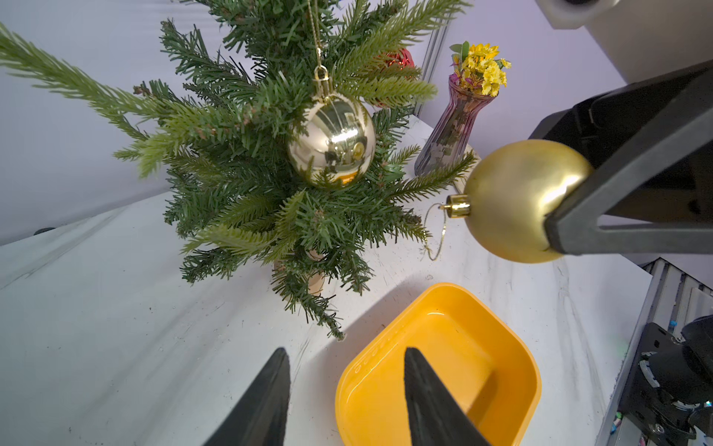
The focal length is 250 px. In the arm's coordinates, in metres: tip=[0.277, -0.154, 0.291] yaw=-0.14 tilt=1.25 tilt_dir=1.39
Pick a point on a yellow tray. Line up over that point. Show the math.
Yellow tray: pixel (481, 359)
Spot straight below the gripper: (323, 442)
Error right in the image ≈ 0.225 m
Error up in the image ≈ 0.088 m
Image right, in the arm's axes = (cos(yaw), sin(yaw)) = (cos(-0.14), sin(-0.14)) = (0.990, -0.140)
Image up, in the arm's axes = (-sin(yaw), cos(yaw)) = (0.140, 0.990)
Move = error right × image right + error up × image up = 0.225 × (0.990, -0.140) + 0.088 × (0.140, 0.990) = (0.235, 0.056) m
New position = tip + move = (0.277, -0.154) + (0.235, 0.056) = (0.512, -0.098) m
Distance to move = √(0.235² + 0.056²) = 0.242 m
Lined up already (within 0.02 m)? 0.242 ≥ 0.02, so no
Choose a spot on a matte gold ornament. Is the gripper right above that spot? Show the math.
Matte gold ornament: pixel (518, 184)
Spot straight below the gripper: (323, 442)
Error right in the image ≈ 0.071 m
Error up in the image ≈ 0.058 m
Image right, in the arm's axes = (cos(yaw), sin(yaw)) = (cos(-0.14), sin(-0.14)) = (0.990, -0.140)
Image up, in the arm's axes = (-sin(yaw), cos(yaw)) = (0.140, 0.990)
Move = error right × image right + error up × image up = 0.071 × (0.990, -0.140) + 0.058 × (0.140, 0.990) = (0.078, 0.047) m
New position = tip + move = (0.277, -0.154) + (0.078, 0.047) = (0.355, -0.107) m
Distance to move = √(0.078² + 0.047²) = 0.091 m
Lined up (within 0.02 m)? 0.091 ≥ 0.02, so no
